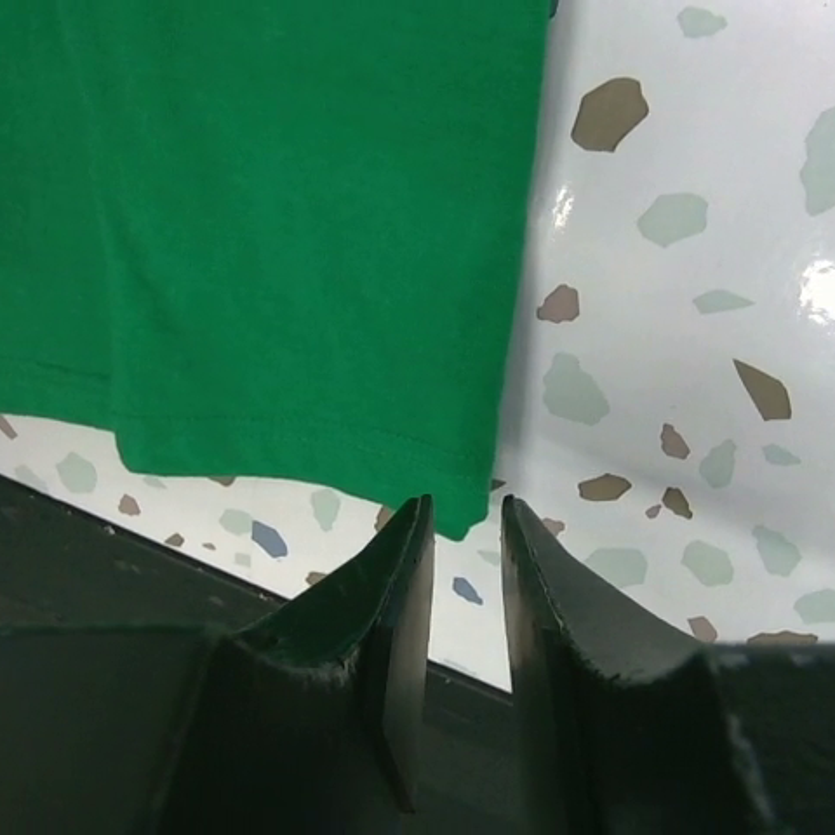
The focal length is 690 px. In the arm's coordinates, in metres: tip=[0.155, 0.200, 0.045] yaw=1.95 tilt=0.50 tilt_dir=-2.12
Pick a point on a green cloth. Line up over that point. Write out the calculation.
Green cloth: at (216, 233)
Going straight down, the gripper lands at: (511, 432)
Error right in the picture ≈ -0.078 m
Error up in the picture ≈ 0.048 m
Picture right, in the arm's axes = (cos(yaw), sin(yaw)) = (cos(1.95), sin(1.95)) = (-0.370, 0.929)
Picture up, in the arm's axes = (-sin(yaw), cos(yaw)) = (-0.929, -0.370)
Move = error right × picture right + error up × picture up = -0.078 × (-0.370, 0.929) + 0.048 × (-0.929, -0.370) = (-0.016, -0.090) m
Goal = tip + move = (0.155, 0.200) + (-0.016, -0.090) = (0.139, 0.110) m
Distance to move = √((-0.016)² + (-0.090)²) = 0.091 m
Lined up before moving (within 0.02 m)? 0.091 ≥ 0.02, so no
